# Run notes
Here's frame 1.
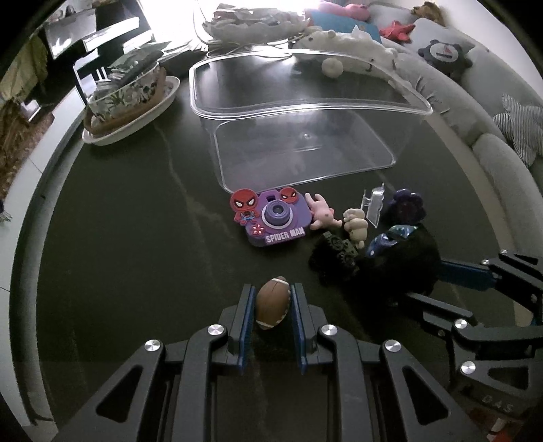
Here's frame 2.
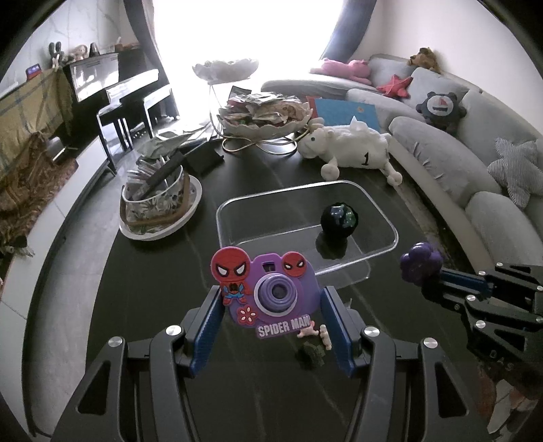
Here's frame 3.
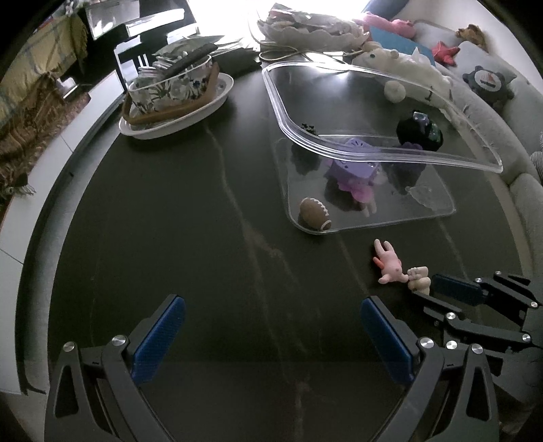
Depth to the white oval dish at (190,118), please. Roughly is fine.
24 cm.
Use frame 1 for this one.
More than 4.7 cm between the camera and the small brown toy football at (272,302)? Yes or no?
Yes.
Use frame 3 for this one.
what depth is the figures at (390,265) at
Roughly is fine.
14 cm.
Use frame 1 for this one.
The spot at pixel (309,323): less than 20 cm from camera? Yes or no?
Yes.
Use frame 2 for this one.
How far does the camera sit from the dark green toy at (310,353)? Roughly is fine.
23 cm.
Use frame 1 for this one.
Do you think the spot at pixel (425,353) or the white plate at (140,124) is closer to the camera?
The spot at pixel (425,353).
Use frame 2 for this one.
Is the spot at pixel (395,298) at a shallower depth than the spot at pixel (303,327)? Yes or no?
No.
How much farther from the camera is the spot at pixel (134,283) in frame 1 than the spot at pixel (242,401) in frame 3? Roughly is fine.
4 cm.
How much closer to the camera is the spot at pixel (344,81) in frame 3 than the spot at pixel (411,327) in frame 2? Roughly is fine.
8 cm.
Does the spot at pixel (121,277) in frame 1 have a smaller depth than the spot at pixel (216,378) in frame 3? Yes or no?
No.
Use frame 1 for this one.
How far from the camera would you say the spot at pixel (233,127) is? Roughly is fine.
24 cm.
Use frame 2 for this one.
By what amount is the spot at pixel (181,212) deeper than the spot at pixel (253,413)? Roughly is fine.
19 cm.
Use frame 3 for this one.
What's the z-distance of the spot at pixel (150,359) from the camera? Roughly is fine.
7 cm.
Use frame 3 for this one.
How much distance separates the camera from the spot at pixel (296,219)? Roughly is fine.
18 cm.
